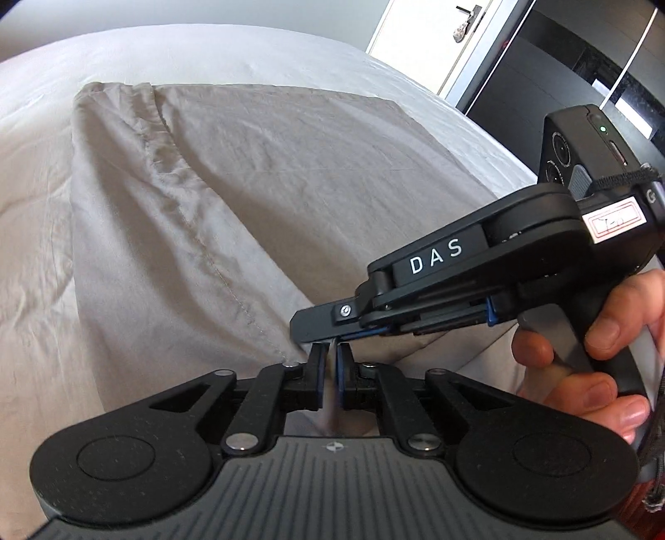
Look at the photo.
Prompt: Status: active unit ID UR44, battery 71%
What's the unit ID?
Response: The unit ID is UR44.

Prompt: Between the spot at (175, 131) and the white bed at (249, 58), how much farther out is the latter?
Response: ~279 mm

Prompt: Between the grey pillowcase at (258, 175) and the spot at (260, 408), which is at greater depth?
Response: The grey pillowcase at (258, 175)

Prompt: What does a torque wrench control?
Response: How tightly a fastener is turned

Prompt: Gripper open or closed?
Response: The gripper is closed or very nearly closed.

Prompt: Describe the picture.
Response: A folded taupe cloth lies on a pale bed, with a black gripper in the foreground and a hand holding another black device marked DAS on the right.

